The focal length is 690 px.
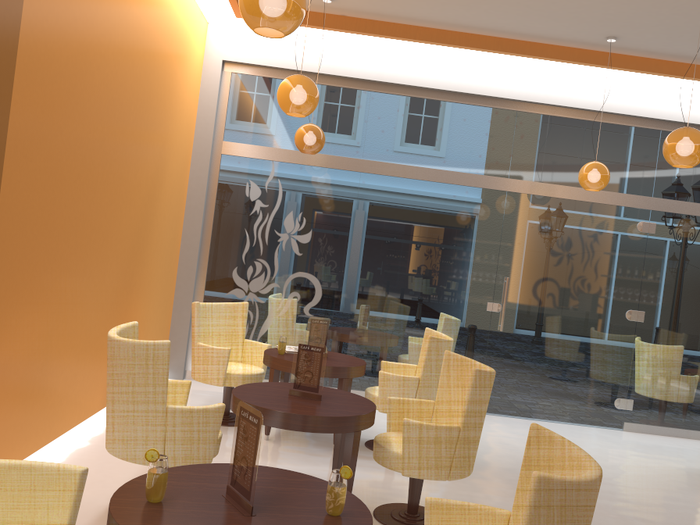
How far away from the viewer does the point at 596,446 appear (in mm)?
6799

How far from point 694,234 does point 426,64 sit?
3.56 m

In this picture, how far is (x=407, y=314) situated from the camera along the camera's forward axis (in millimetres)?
7667

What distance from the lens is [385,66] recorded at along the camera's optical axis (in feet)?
24.8

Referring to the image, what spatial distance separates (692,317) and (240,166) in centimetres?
533

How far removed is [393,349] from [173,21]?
13.1ft

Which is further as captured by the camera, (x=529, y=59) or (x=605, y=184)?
(x=529, y=59)

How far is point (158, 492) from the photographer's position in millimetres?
2261

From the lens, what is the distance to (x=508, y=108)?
25.1 ft

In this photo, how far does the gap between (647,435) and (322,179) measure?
15.1ft

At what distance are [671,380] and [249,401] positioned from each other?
5671 mm

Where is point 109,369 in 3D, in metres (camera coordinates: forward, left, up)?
(3.72, 1.28, -0.57)

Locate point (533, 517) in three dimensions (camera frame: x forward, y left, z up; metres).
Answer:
(1.94, -0.52, -0.72)

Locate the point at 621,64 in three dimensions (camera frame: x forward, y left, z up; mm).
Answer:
(7140, -2822, 2059)

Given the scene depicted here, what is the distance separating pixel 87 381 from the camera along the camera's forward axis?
16.9 feet

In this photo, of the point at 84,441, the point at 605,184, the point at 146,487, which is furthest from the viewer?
the point at 605,184

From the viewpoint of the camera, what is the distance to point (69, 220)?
4458mm

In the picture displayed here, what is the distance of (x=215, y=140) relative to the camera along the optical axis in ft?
25.0

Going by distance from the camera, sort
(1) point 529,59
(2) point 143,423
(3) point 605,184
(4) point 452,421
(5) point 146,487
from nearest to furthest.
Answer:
(5) point 146,487 < (2) point 143,423 < (4) point 452,421 < (3) point 605,184 < (1) point 529,59

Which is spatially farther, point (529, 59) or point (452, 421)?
point (529, 59)

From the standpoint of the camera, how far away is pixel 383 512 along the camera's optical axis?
14.1ft

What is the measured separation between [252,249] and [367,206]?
1.35 metres

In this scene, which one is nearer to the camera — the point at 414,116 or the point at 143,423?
the point at 143,423
